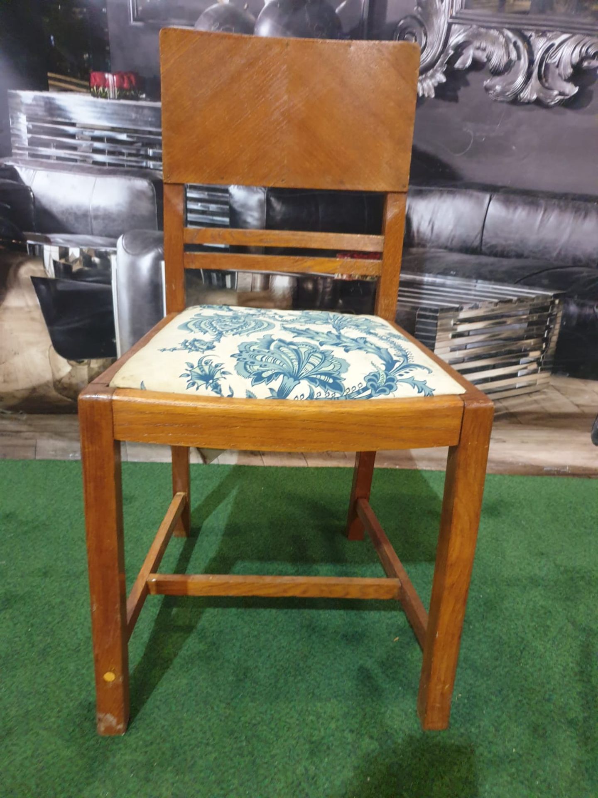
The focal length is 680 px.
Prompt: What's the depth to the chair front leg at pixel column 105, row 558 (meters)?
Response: 0.789 meters.

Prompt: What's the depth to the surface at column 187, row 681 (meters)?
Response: 0.940 meters.

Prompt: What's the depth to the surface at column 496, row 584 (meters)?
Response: 1.175 meters.

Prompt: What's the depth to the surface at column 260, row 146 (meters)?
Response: 1.020 meters.

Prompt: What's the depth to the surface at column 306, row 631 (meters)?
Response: 1.045 meters.

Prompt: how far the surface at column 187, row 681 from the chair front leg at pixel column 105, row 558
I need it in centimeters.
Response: 26.5 centimeters.

